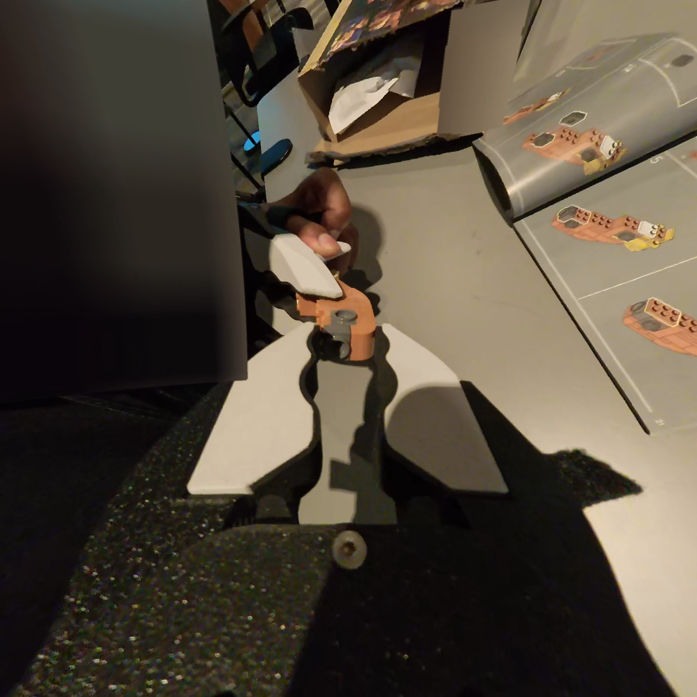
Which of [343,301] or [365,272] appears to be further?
[365,272]

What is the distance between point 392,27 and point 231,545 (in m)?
0.476

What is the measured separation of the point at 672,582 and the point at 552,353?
130mm

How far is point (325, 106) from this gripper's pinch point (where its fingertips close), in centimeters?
46.4

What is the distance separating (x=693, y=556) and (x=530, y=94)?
15.21 inches

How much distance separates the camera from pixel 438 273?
10.80 inches

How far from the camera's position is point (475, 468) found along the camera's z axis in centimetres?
6.8

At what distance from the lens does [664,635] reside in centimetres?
14.1

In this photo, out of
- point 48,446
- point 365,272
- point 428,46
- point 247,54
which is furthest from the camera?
point 247,54

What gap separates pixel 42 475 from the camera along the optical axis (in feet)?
0.571

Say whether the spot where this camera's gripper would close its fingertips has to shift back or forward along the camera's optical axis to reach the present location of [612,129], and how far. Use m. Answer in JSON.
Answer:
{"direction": "forward", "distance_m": 0.061}

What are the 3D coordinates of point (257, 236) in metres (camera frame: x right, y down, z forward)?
(-0.060, -0.073, 0.191)

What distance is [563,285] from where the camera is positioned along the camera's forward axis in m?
0.215

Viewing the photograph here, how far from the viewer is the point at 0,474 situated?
0.530 ft

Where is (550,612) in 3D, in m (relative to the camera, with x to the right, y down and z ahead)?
(0.030, 0.039, 0.043)

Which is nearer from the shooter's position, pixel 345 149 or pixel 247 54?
pixel 345 149

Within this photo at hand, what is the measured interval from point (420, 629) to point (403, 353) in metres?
0.076

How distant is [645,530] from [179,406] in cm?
31.7

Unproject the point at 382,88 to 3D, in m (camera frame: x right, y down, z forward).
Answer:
(0.043, -0.331, 0.373)

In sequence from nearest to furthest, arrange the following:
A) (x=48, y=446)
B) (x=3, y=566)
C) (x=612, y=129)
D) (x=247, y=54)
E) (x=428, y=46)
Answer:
1. (x=3, y=566)
2. (x=48, y=446)
3. (x=612, y=129)
4. (x=428, y=46)
5. (x=247, y=54)

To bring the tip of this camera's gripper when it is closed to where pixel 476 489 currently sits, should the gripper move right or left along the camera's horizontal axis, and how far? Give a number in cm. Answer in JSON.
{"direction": "right", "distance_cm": 2.8}

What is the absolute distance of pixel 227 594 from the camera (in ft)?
0.146

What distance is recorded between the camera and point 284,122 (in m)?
0.550

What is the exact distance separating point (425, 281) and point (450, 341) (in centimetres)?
6.7

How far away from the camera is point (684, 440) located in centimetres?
16.1

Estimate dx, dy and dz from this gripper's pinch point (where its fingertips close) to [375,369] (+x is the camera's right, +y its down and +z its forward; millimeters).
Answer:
(25, 29, 125)
